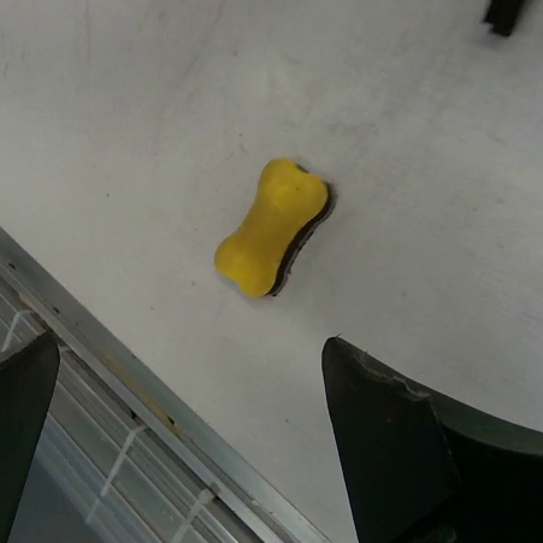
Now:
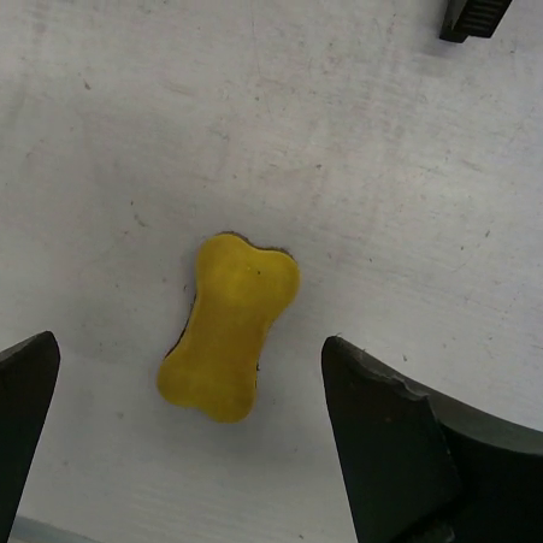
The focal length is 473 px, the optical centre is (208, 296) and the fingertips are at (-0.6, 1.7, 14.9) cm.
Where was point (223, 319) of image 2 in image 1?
[265, 218]
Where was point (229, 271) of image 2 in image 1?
[278, 184]
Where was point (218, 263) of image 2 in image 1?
[273, 177]
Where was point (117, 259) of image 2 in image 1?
[222, 172]
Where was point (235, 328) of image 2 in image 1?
[271, 225]
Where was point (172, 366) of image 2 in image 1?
[226, 246]
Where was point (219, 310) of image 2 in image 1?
[264, 211]
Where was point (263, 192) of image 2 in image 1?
[327, 139]
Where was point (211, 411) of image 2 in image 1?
[242, 284]
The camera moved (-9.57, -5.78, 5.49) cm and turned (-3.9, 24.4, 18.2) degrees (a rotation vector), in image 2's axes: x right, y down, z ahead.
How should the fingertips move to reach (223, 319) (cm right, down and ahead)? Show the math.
In image 1: (265, 218)
Lens distortion: small
With the camera's turn undone = (265, 218) rotated by (3.9, -24.4, -18.2) degrees = (26, 198)
Disparity in x = 26 - 223 = -197 px
Pixels from centre = 26 - 208 = -182 px
Depth = (focal length * move right - pixels from centre * move ahead) / disparity = (473 * (-9.57) - (-182) * 5.49) / (-197) = (-4526.61 - (-999.18)) / (-197) = -3527.43 / (-197) = 17.9 cm
Right of the camera = (x - centre x) * depth / focal length = (223 - 208) * 17.9 / 473 = 0.6 cm
Down from the camera = (y - centre y) * depth / focal length = (319 - 296) * 17.9 / 473 = 0.9 cm
From the fingertips = (right, down, depth) - fingertips = (0.6, 0.9, 17.9) - (-0.6, 1.7, 14.9) = (1.2, -0.8, 3.0) cm
Would closing now pinch that exact spot? no
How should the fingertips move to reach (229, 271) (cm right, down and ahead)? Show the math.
In image 1: (278, 184)
Lens distortion: small
With the camera's turn undone = (278, 184) rotated by (3.9, -24.4, -18.2) degrees = (28, 160)
Disparity in x = 28 - 229 = -201 px
Pixels from centre = 28 - 208 = -180 px
Depth = (focal length * move right - pixels from centre * move ahead) / disparity = (473 * (-9.57) - (-180) * 5.49) / (-201) = (-4526.61 - (-988.2)) / (-201) = -3538.41 / (-201) = 17.6 cm
Right of the camera = (x - centre x) * depth / focal length = (229 - 208) * 17.6 / 473 = 0.8 cm
Down from the camera = (y - centre y) * depth / focal length = (271 - 296) * 17.6 / 473 = -0.9 cm
From the fingertips = (right, down, depth) - fingertips = (0.8, -0.9, 17.6) - (-0.6, 1.7, 14.9) = (1.4, -2.6, 2.7) cm
Would closing now pinch that exact spot? no
